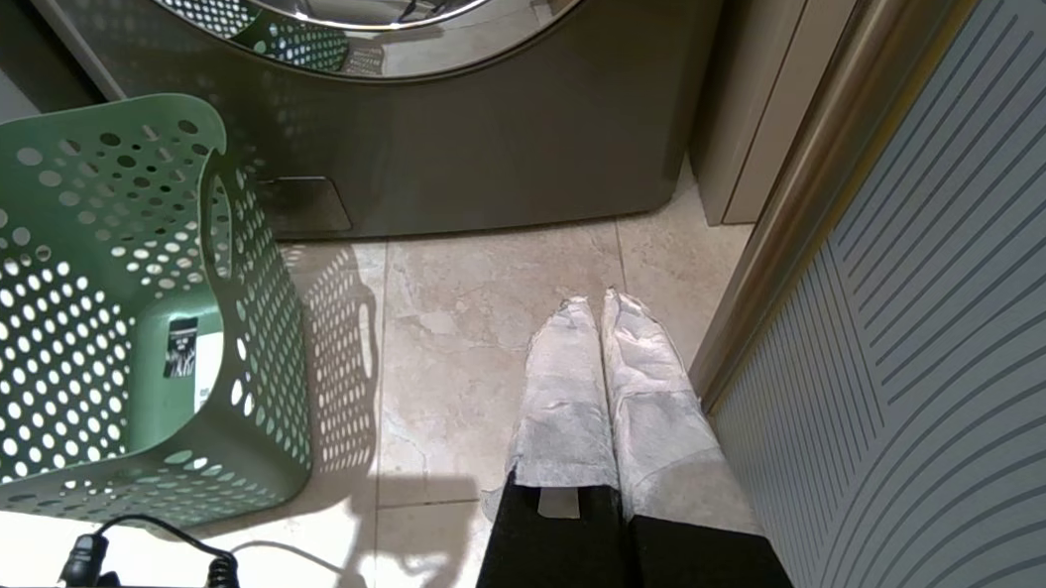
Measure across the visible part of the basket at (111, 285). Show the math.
Physical size: about 40.6 cm
Edge pixels: (111, 103), (111, 517)
Size in pixels = 517 - 103 = 414 px
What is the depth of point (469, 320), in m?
0.865
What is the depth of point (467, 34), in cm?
62.1
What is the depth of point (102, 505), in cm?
57.1
